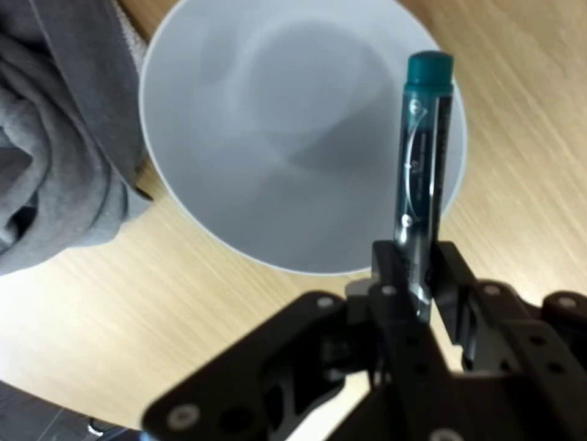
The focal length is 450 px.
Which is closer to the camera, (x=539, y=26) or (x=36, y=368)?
(x=539, y=26)

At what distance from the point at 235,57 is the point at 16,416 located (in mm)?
2113

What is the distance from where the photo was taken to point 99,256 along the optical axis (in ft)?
1.38

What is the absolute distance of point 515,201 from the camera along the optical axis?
0.29 meters

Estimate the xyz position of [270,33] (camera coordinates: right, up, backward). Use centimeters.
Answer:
(-1.2, 10.4, -25.2)

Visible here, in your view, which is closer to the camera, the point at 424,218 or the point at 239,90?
the point at 424,218

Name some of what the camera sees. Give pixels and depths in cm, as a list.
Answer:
- marker (423, 159): 13.9 cm

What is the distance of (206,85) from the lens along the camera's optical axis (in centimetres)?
25.7

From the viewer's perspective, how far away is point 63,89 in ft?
0.93

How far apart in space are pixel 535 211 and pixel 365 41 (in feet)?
0.52

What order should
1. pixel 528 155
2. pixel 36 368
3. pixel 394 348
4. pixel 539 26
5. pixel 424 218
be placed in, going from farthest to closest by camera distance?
pixel 36 368, pixel 528 155, pixel 539 26, pixel 424 218, pixel 394 348

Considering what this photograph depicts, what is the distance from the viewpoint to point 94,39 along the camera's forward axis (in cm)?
26.6

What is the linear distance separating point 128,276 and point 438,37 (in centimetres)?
33.1

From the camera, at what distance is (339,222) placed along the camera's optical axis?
0.29 m

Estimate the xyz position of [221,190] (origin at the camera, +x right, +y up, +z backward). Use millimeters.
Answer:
(-45, 19, -288)

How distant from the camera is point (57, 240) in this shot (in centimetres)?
31.7

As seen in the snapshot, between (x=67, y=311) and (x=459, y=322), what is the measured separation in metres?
0.45

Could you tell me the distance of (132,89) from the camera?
0.29 meters
